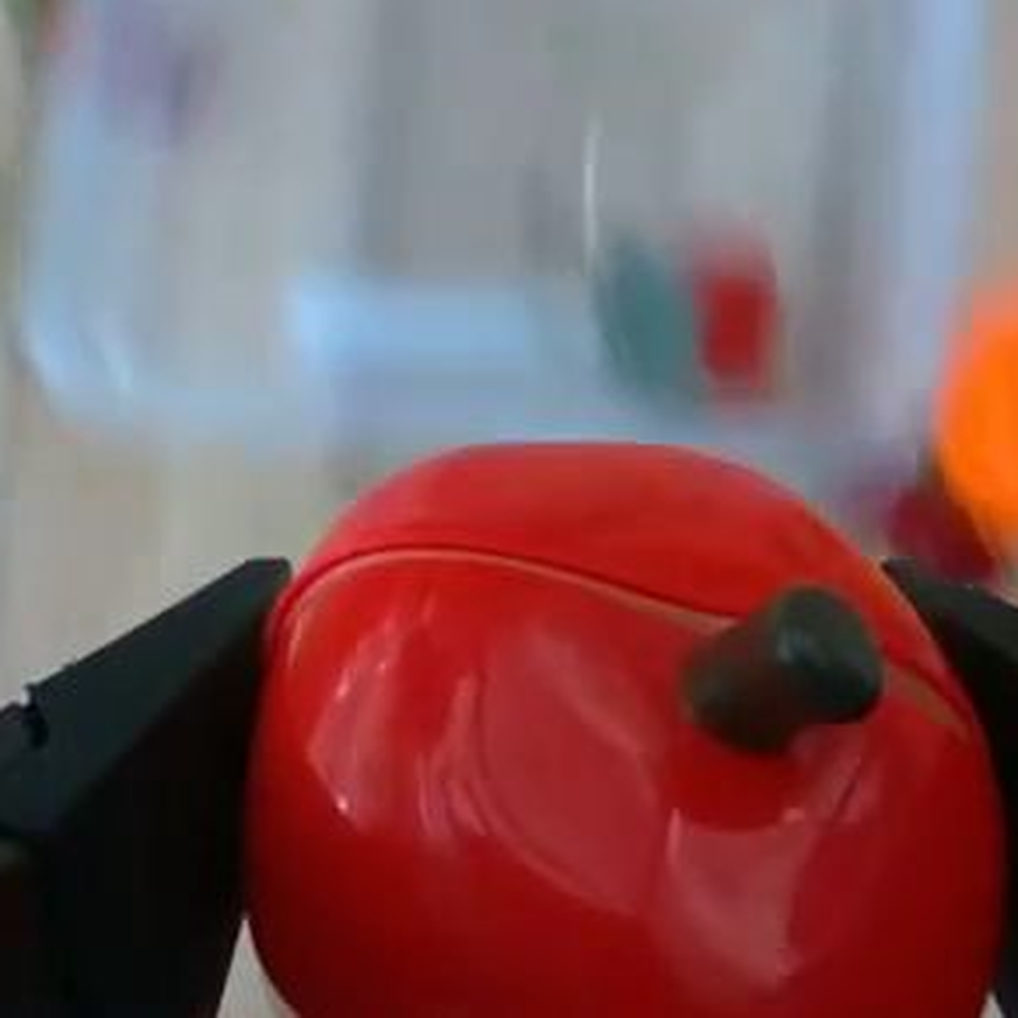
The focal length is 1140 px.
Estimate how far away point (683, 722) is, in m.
0.071
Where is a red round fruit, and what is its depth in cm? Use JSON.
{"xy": [627, 736], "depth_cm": 7.1}
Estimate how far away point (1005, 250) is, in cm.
24.6
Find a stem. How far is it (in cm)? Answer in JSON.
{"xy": [781, 669], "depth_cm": 6.3}
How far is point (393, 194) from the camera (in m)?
0.283
